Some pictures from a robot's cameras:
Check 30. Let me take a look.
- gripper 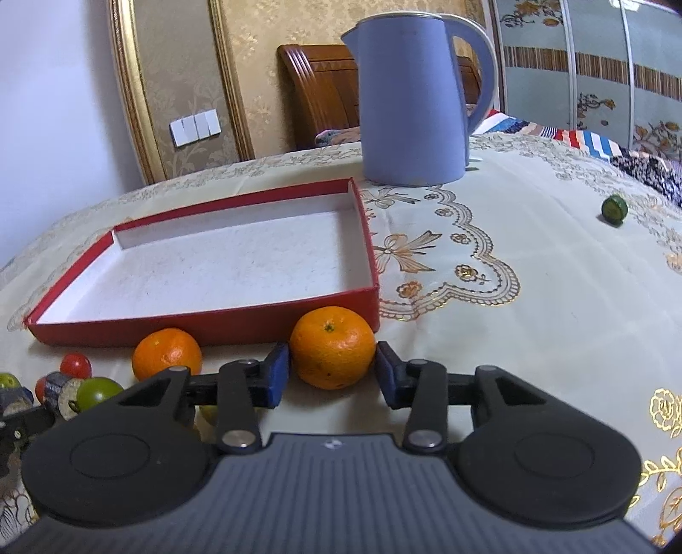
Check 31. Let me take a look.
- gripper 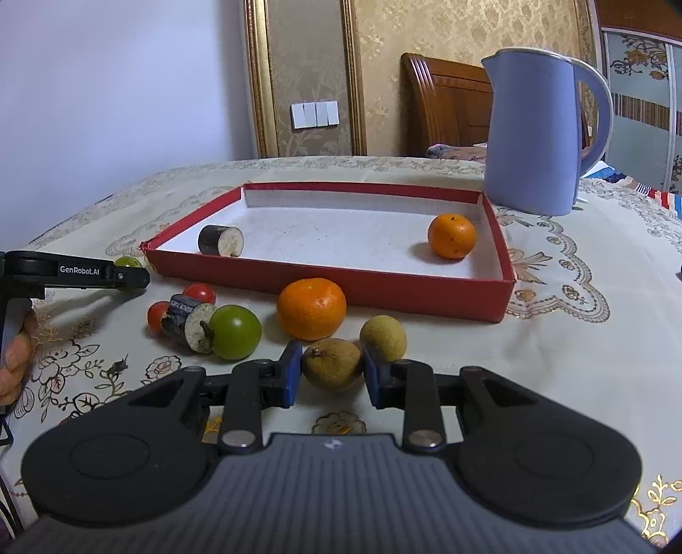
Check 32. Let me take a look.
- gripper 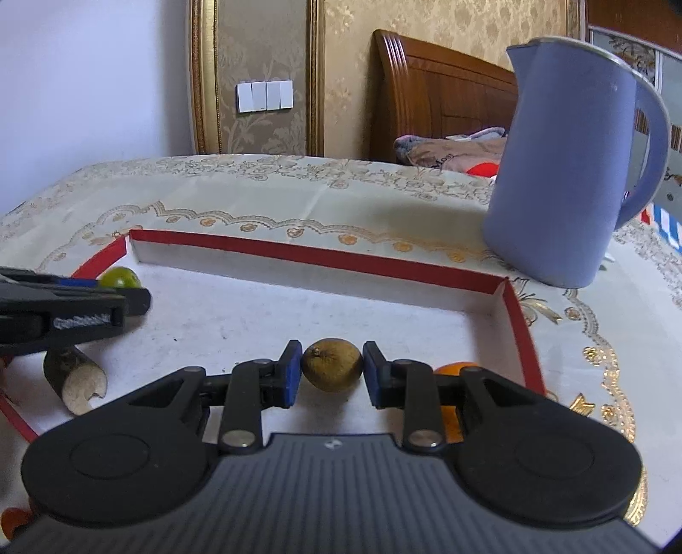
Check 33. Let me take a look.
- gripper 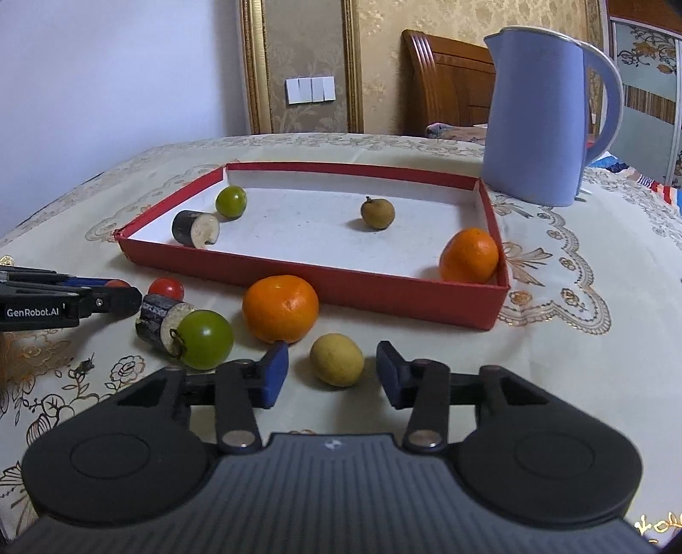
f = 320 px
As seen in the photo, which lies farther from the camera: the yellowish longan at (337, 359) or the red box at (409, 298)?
red box

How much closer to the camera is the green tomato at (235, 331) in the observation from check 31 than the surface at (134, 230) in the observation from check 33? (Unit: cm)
9.6

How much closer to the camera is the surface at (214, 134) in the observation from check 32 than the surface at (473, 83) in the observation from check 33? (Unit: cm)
34.1

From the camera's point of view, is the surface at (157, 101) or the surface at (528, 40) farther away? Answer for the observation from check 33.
surface at (157, 101)

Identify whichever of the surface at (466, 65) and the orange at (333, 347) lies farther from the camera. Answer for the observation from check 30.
surface at (466, 65)

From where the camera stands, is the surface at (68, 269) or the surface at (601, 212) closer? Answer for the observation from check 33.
surface at (68, 269)

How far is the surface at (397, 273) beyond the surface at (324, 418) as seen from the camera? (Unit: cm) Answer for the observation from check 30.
9.1

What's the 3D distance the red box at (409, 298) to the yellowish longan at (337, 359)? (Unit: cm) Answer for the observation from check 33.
6.3

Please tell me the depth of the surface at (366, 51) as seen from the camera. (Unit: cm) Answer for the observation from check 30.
33.4

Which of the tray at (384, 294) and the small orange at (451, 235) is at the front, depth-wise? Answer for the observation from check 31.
tray

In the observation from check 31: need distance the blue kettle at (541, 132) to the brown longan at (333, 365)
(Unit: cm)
40.4

